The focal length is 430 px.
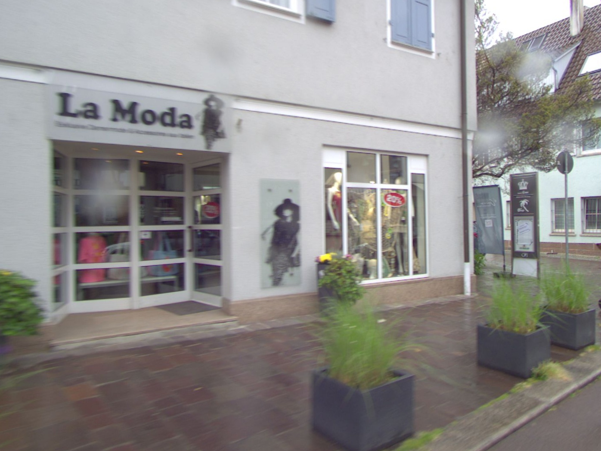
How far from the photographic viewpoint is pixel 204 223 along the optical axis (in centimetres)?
714

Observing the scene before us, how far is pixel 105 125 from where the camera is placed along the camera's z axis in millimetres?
5027

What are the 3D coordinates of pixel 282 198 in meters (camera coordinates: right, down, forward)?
(-0.26, -0.37, 6.19)

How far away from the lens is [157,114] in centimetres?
530

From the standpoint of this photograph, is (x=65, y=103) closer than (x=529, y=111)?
Yes

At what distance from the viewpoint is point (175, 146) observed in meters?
5.48

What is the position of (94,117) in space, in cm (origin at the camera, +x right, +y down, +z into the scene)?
(-238, -121, 501)

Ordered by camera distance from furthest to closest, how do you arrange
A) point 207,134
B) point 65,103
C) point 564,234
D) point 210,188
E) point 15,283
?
point 564,234 → point 210,188 → point 207,134 → point 65,103 → point 15,283

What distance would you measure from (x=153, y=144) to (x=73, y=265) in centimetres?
223

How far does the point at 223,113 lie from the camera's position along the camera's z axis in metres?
5.70

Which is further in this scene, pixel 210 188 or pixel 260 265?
pixel 210 188

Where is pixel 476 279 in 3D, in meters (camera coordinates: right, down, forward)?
(4.12, 1.22, 9.86)

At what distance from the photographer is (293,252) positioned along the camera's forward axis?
6.25 m

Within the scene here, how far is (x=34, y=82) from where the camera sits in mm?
4711

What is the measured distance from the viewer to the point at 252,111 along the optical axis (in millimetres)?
5955

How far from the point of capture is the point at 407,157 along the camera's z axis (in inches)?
295

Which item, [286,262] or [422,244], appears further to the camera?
[422,244]

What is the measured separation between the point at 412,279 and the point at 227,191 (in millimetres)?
3557

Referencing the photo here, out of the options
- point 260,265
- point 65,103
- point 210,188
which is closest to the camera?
point 65,103

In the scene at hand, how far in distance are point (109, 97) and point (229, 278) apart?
2.66 meters

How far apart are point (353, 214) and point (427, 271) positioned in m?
1.83

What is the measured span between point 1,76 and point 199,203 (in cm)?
312

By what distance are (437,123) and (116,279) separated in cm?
599
